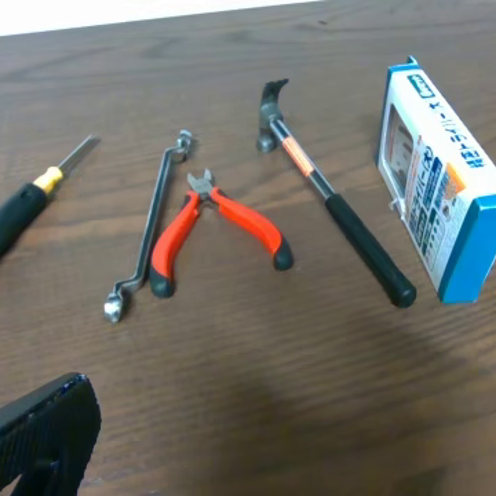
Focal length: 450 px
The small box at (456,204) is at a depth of 21.7 cm.
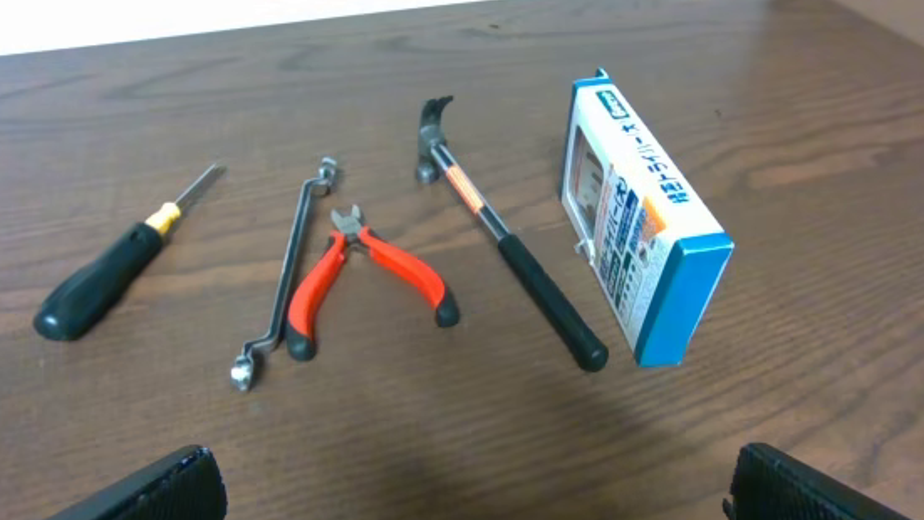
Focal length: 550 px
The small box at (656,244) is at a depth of 21.8 cm.
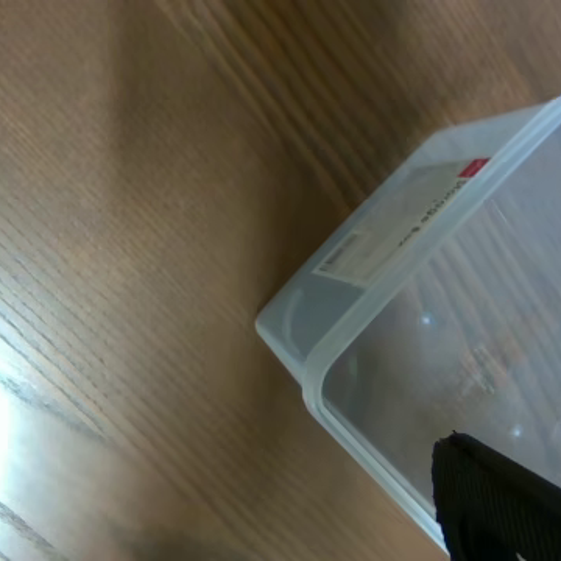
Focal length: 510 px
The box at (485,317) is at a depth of 33.1 cm.
